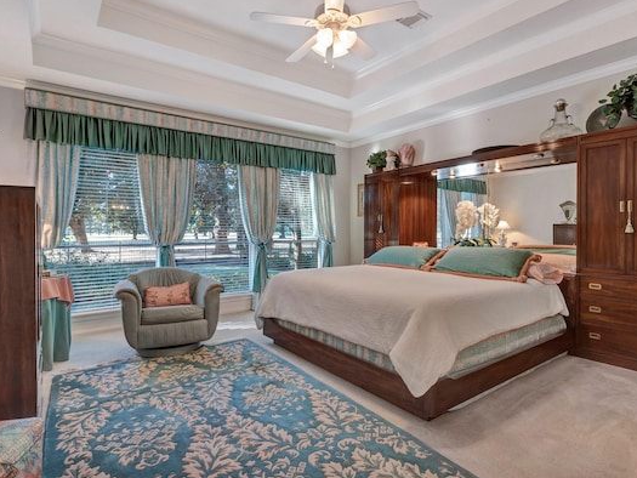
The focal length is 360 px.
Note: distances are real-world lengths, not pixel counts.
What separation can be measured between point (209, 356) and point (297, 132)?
365 centimetres

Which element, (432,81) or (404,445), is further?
(432,81)

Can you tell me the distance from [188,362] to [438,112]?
4187mm

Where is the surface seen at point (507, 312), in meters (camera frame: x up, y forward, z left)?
(-0.54, 2.76, -1.40)

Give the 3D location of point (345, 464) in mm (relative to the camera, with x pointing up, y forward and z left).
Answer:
(-1143, 1870, -133)

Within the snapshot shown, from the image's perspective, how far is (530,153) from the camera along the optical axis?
152 inches

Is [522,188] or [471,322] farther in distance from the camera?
[522,188]

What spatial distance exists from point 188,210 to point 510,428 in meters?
4.03

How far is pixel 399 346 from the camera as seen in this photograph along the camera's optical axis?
227cm

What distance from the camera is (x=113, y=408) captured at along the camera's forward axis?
94.1 inches

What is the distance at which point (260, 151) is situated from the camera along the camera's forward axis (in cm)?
526

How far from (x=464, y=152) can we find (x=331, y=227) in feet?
7.70

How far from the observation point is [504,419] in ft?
7.65

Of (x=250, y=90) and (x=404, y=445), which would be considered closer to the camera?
(x=404, y=445)

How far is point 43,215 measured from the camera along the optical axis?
12.0 feet

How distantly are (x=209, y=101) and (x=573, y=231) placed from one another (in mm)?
4231

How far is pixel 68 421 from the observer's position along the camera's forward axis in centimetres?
221

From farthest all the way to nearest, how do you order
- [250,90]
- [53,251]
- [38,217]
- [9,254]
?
[250,90], [53,251], [38,217], [9,254]

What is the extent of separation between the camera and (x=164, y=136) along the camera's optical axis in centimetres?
446

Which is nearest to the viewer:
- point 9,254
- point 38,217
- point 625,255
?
point 9,254

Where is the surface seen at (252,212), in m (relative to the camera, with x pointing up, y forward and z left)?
(0.39, 5.23, 0.96)

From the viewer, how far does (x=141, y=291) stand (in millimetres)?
3670

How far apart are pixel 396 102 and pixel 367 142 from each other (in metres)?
1.24
